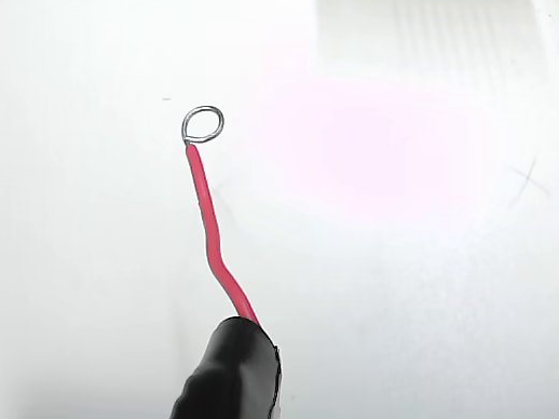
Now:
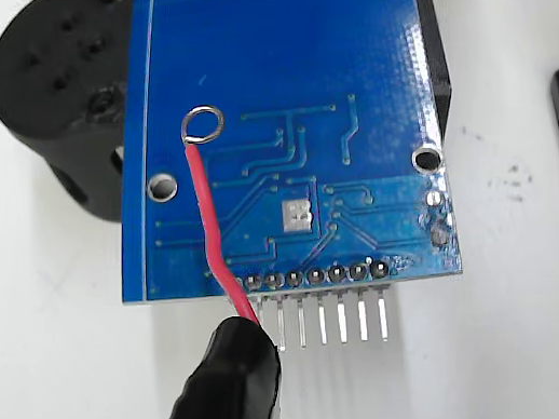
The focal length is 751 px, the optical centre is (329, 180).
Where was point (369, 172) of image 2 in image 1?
out of view
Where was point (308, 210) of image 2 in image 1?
out of view
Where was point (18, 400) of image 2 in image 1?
[166, 37]
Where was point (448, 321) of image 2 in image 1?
[545, 4]
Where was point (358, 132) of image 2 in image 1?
out of view
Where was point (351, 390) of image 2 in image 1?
[474, 37]
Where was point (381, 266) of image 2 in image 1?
out of view
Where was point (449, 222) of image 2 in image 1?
out of view
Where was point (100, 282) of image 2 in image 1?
out of view
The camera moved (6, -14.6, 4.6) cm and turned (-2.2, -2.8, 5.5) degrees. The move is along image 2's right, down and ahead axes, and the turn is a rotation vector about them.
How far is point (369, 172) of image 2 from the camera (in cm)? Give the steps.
Same point in image 1: out of view, so can't triangulate
Estimated depth ≈ 19.7 cm
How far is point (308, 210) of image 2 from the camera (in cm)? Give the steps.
Same point in image 1: out of view, so can't triangulate
Estimated depth ≈ 19.4 cm
